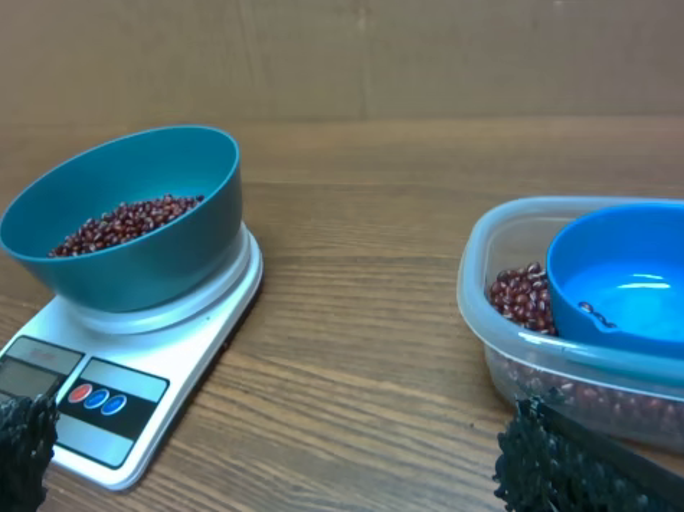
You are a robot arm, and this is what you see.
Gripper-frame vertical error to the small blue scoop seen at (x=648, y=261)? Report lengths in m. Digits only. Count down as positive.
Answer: 0.035
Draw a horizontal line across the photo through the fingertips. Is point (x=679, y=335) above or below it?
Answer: Above
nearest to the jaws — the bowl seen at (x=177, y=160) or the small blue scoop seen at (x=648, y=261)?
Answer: small blue scoop
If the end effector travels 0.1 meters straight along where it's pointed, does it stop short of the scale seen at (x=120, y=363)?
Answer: Yep
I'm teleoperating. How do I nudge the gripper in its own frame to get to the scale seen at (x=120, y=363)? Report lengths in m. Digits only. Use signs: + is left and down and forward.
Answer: [0.106, 0.117, 0.168]
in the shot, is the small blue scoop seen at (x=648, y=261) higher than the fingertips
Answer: Yep
